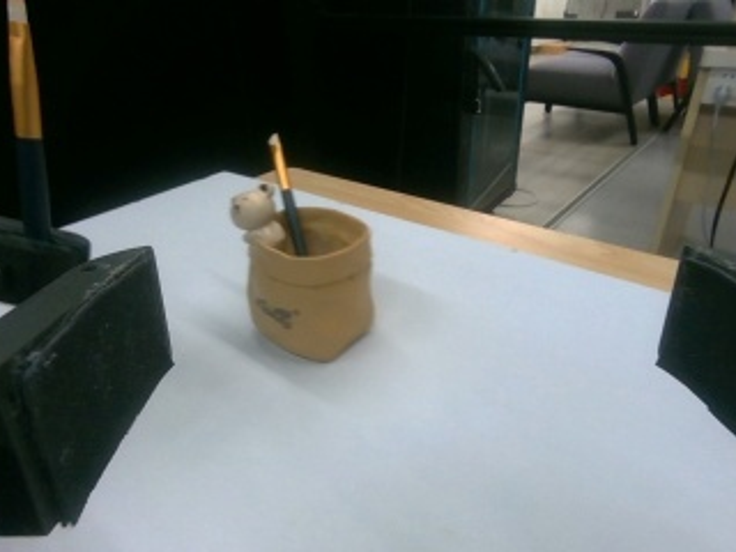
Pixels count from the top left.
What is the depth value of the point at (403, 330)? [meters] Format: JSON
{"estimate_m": 0.347}
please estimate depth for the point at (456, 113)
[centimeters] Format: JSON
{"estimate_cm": 148.8}
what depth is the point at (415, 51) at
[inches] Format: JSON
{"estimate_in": 53.8}
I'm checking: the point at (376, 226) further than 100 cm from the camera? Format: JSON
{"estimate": false}
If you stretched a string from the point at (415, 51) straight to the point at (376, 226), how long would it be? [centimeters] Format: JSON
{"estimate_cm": 105.0}
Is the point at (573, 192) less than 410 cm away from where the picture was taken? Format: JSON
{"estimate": true}
